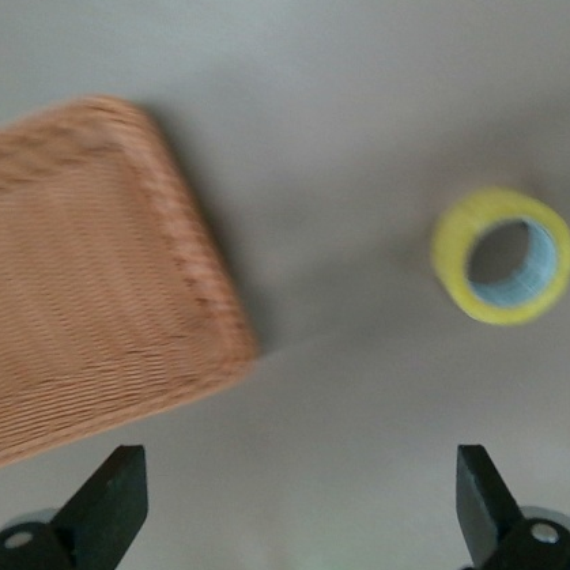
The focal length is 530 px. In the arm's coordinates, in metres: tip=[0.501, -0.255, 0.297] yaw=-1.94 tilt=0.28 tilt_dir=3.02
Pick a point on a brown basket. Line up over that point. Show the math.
Brown basket: pixel (203, 267)
Where the gripper would land: (297, 204)
Offset right in the image ≈ -0.071 m
Offset up in the image ≈ -0.026 m
Image right, in the arm's axes = (cos(yaw), sin(yaw)) = (cos(-1.94), sin(-1.94)) = (-0.361, -0.933)
Image up, in the arm's axes = (-sin(yaw), cos(yaw)) = (0.933, -0.361)
Move = offset right · image right + offset up · image up = -0.071 · (-0.361, -0.933) + (-0.026) · (0.933, -0.361) = (0.001, 0.076) m
Goal = tip + move = (0.501, -0.255) + (0.001, 0.076) = (0.502, -0.179) m
Length of the move = √(0.001² + 0.076²) = 0.076 m
Lined up before the move (within 0.02 m)? 0.076 ≥ 0.02, so no
